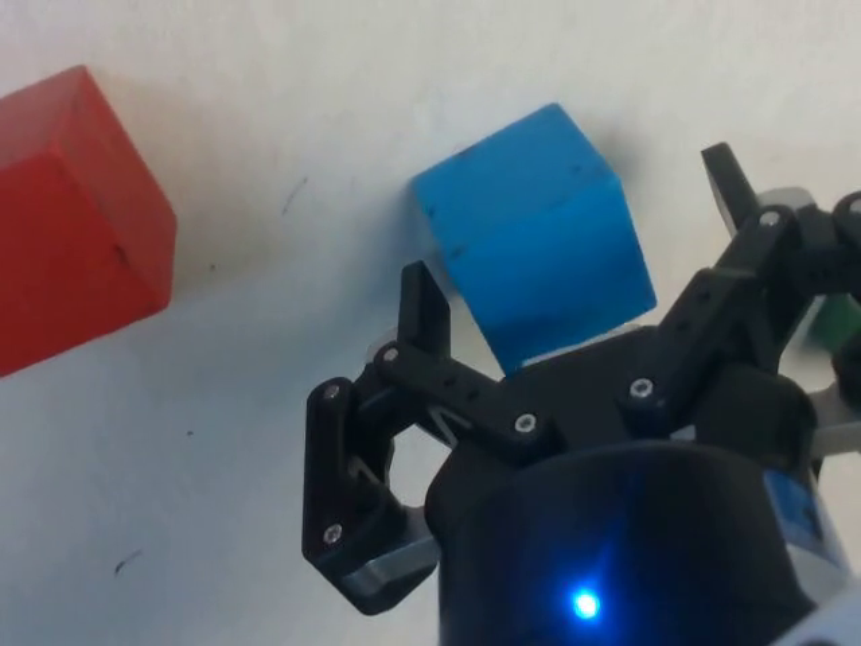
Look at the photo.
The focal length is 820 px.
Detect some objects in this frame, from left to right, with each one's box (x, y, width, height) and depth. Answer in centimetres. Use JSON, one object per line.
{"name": "red cube", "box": [0, 67, 176, 308], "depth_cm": 18.8}
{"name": "blue cube", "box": [413, 104, 242, 270], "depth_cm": 21.4}

